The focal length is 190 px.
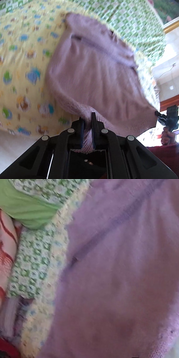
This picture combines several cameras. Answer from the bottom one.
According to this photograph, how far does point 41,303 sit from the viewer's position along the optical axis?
2.817 ft

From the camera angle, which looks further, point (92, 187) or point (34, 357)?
point (34, 357)

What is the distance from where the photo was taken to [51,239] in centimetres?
94.0

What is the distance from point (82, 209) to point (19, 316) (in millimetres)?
643

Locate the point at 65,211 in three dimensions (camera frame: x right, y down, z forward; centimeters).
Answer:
(-11.7, -25.7, 84.9)

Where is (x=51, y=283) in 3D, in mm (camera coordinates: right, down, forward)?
(-156, 54, 790)

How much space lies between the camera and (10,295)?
92.0 centimetres

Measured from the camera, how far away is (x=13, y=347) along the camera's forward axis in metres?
0.843

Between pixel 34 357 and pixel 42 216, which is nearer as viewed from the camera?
pixel 34 357

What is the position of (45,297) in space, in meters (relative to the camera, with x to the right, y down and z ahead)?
(-0.188, 0.112, 0.805)

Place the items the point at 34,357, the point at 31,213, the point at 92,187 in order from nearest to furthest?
the point at 92,187, the point at 34,357, the point at 31,213

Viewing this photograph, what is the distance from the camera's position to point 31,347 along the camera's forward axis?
76.2cm

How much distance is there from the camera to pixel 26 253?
0.952 meters

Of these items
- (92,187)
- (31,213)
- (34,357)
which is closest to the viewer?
(92,187)

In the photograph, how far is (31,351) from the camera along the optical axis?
745 millimetres

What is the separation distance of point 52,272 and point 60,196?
0.343m

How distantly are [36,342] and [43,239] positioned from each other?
494 mm

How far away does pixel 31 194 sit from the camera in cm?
84.3

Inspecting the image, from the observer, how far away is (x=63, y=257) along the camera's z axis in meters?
0.760

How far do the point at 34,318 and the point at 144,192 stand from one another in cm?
75.7

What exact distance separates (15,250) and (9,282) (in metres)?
0.166

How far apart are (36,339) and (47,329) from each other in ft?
0.409
